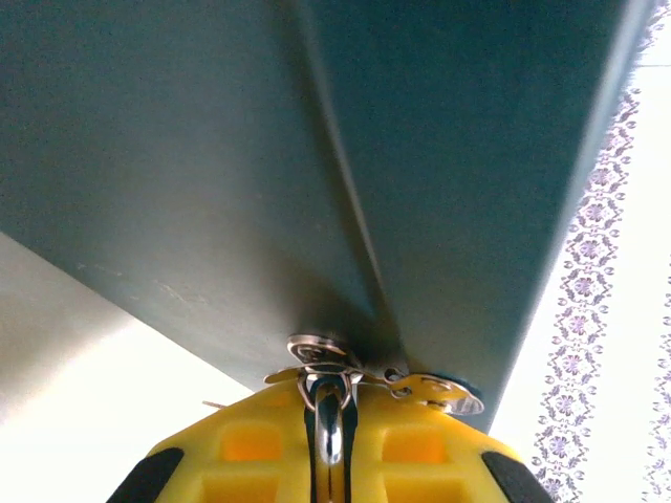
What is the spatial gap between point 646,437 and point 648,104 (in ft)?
1.646

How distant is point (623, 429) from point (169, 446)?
2.307ft

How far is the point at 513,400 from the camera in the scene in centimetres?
62.6

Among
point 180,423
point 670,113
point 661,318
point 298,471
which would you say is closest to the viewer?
point 298,471

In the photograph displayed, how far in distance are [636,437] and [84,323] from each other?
2.344 ft

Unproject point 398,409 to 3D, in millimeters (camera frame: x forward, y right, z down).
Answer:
(79, 13, 30)

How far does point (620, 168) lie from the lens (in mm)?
642

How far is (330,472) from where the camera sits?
61 mm

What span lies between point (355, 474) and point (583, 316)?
26.73 inches

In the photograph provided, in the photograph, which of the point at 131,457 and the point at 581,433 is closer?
the point at 131,457

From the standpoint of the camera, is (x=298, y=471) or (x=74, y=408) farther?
(x=74, y=408)

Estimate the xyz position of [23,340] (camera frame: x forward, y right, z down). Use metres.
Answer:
(0.082, -0.061, 0.017)

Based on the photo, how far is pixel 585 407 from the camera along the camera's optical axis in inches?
23.31

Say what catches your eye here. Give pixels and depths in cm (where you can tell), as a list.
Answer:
- padlock (330, 432): 6.3 cm
- clasp (320, 351): 7.9 cm
- box (211, 157)

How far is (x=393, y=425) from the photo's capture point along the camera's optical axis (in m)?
0.071

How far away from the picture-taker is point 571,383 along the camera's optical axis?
60.4 cm

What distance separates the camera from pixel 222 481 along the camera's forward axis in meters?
0.059

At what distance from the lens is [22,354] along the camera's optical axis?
82mm
